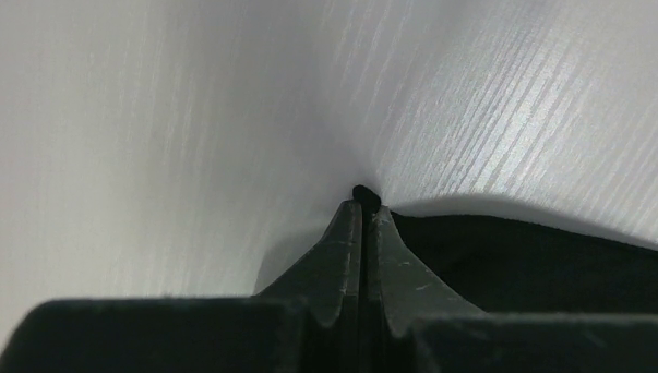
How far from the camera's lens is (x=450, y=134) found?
139mm

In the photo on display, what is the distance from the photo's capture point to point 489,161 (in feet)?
0.47

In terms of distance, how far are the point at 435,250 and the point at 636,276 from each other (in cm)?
7.3

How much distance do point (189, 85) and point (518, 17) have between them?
93 mm

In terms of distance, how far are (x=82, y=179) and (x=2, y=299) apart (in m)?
0.06

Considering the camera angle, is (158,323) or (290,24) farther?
(290,24)

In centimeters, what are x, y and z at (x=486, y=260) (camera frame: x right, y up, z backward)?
(5.3, -2.5, -15.7)

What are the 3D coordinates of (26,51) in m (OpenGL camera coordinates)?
(-0.082, 0.037, -0.131)

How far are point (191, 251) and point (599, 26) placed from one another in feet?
0.47

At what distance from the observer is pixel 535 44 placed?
0.12 metres

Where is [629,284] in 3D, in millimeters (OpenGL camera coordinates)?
(106, -35, -160)

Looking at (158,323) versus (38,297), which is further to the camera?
(38,297)

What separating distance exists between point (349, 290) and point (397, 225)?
0.07m

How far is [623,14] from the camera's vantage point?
0.12 meters

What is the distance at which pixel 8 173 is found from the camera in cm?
15.1

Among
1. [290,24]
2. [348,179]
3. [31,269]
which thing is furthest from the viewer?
[31,269]

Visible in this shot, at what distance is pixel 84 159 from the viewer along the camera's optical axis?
0.483ft

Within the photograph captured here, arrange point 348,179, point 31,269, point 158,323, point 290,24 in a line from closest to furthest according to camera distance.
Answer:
point 158,323 < point 290,24 < point 348,179 < point 31,269

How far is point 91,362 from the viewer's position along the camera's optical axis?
3.3cm

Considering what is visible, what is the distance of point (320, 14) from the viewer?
0.12m

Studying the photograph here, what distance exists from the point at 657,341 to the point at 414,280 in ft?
0.19

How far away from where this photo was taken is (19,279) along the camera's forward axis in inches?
6.77

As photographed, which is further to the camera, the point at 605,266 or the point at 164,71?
the point at 605,266
